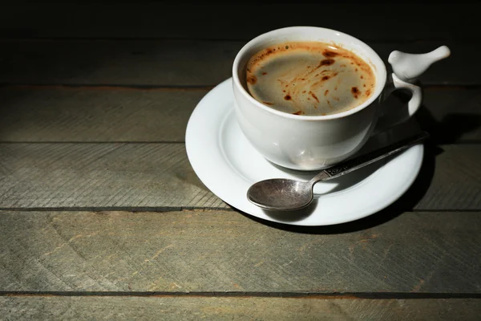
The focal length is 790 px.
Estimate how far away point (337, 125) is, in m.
0.44
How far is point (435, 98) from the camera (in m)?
0.57
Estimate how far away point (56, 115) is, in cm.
55.3
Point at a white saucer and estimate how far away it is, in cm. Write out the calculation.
Position in the image: (249, 167)
Edge pixels: (185, 141), (398, 197)
Apparent span = sqrt((398 - 185)^2 + (197 - 141)^2) = 220 px
Real span ≈ 13.3 cm
Distance = focal length * real span / apparent span = 790 * 13.3 / 220 = 47.8 cm
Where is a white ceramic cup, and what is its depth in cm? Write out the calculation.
Position in the image: (322, 129)
Edge pixels: (240, 127), (447, 55)
Apparent span = sqrt((447 - 240)^2 + (127 - 55)^2) = 219 px
Real span ≈ 12.7 cm
Distance = focal length * real span / apparent span = 790 * 12.7 / 219 = 45.8 cm
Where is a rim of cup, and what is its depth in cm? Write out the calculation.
Position in the image: (333, 34)
Edge pixels: (232, 64), (385, 71)
Apparent span = sqrt((385 - 232)^2 + (71 - 64)^2) = 153 px
Real span ≈ 9.4 cm
Distance = focal length * real span / apparent span = 790 * 9.4 / 153 = 48.5 cm
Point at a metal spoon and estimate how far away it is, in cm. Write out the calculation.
Position in the image: (305, 190)
Edge pixels: (253, 203), (428, 136)
Apparent span = sqrt((428 - 253)^2 + (203 - 136)^2) = 187 px
Real span ≈ 10.9 cm
Distance = focal length * real span / apparent span = 790 * 10.9 / 187 = 46.0 cm
